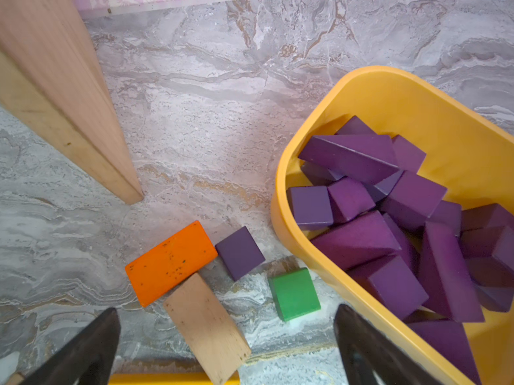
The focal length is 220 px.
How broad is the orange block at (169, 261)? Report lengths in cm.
2.9 cm
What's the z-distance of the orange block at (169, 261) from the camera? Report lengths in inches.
6.0 in
